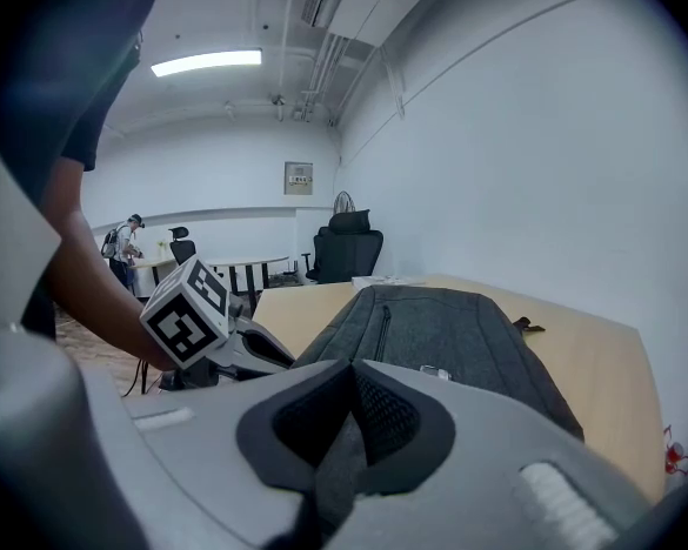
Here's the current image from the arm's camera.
Need depth of pixel (272, 357) from the camera. Answer in cm. -> 23.5 cm
What is the direct line distance between pixel (452, 366) and pixel (338, 200) (cm)? -> 185.9 cm
Guess how far pixel (326, 293) is from the lens. Answer in cm. -> 67.8 cm
